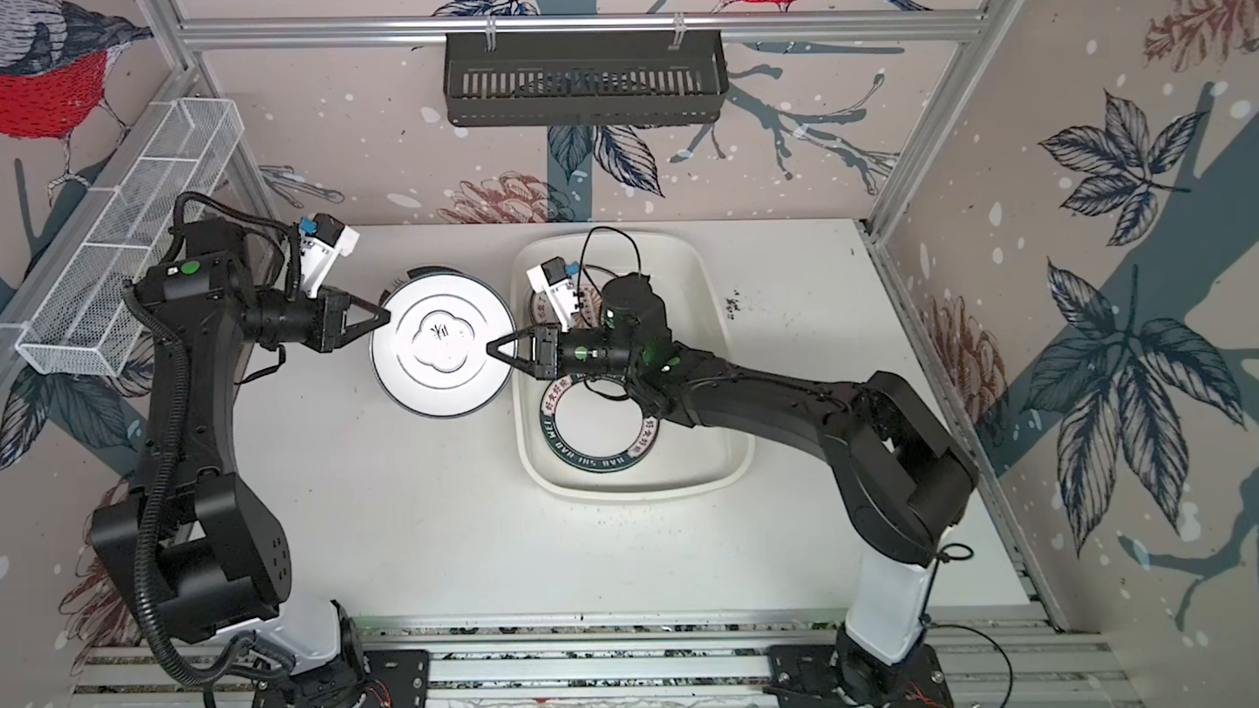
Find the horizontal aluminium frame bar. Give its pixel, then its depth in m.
(198, 30), 0.941 m
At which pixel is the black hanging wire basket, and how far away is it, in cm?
(490, 83), 95.5 cm
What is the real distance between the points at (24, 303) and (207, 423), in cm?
35.7
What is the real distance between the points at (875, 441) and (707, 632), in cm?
45.0
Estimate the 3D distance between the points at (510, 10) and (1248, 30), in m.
0.813
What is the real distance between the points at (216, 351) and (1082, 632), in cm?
107.3
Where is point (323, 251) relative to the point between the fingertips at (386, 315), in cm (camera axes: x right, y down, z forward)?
-5.3, -7.4, -6.8
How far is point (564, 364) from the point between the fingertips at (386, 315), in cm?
22.4
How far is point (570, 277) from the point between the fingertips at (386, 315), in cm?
22.9
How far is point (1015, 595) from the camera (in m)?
0.826
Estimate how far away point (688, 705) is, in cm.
73.6
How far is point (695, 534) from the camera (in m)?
0.866
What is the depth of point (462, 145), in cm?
113.4
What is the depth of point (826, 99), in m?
1.073
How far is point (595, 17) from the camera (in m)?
0.952
